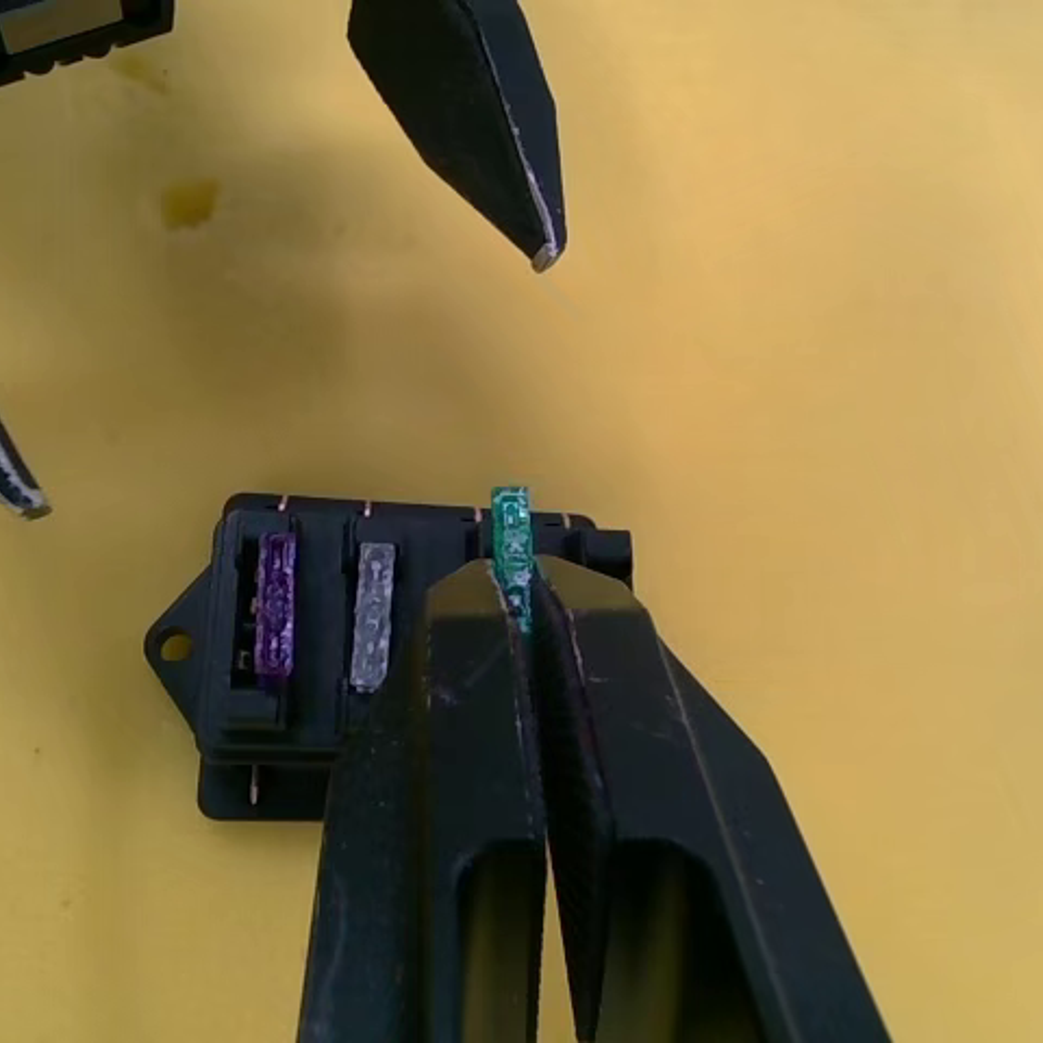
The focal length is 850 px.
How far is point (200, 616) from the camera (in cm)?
13.1
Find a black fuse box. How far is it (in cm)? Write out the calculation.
Location: (272, 737)
Opposite edges: (200, 774), (376, 502)
Size in pixels = √((376 − 200)² + (774 − 502)²) = 324 px
Actual size ≈ 5.0 cm
Distance = focal length × actual size ÷ size in pixels = 850 × 5.0 ÷ 324 = 13.1 cm
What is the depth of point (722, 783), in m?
0.07
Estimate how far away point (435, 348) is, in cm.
16.0
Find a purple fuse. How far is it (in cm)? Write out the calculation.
Location: (277, 544)
Opposite edges: (273, 676), (277, 533)
Size in pixels = √((277 − 273)² + (676 − 533)²) = 143 px
Actual size ≈ 2.2 cm
Distance = focal length × actual size ÷ size in pixels = 850 × 2.2 ÷ 143 = 13.1 cm
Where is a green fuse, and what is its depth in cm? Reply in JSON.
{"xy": [513, 542], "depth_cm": 10.5}
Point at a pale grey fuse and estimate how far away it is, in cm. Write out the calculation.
Location: (379, 555)
Opposite edges: (367, 692), (378, 545)
Size in pixels = √((378 − 367)² + (692 − 545)²) = 147 px
Actual size ≈ 2.2 cm
Distance = focal length × actual size ÷ size in pixels = 850 × 2.2 ÷ 147 = 12.7 cm
